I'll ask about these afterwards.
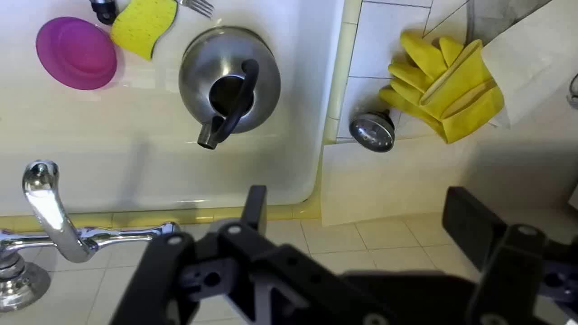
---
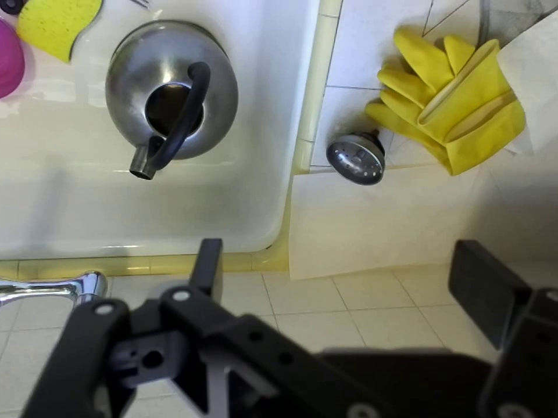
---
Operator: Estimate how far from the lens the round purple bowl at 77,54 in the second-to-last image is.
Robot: 59.7 cm
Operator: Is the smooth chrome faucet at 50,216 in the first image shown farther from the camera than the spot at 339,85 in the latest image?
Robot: Nope
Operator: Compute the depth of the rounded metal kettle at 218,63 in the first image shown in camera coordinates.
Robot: 55.9 cm
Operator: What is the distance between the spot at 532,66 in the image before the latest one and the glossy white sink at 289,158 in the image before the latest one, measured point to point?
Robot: 44.2 cm
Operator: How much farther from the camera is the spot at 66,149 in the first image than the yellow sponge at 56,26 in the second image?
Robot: 11.0 cm
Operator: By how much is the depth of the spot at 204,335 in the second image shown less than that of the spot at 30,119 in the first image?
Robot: 54.6 cm
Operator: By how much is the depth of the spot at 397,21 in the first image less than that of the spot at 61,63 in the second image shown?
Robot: 10.0 cm
